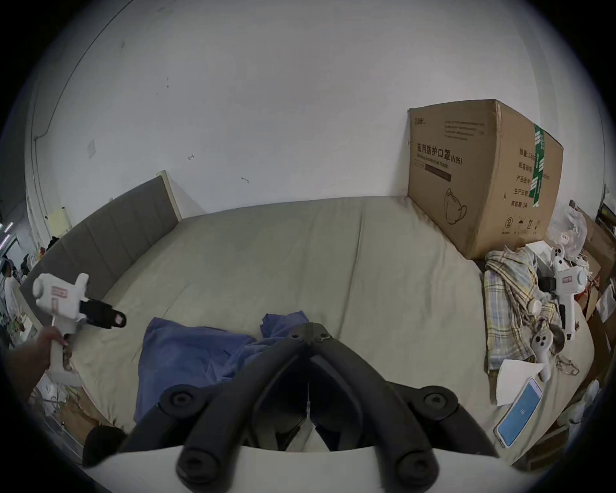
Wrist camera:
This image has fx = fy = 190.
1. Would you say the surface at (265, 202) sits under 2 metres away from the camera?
Yep.
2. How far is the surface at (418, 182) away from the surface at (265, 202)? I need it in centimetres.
84.9 centimetres.
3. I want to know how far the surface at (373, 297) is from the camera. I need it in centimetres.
40.1 centimetres.
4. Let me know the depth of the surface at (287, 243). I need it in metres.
0.646 metres.
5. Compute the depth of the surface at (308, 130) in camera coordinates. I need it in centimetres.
81.3 centimetres.
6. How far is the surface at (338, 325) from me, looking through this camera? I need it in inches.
13.9 inches.
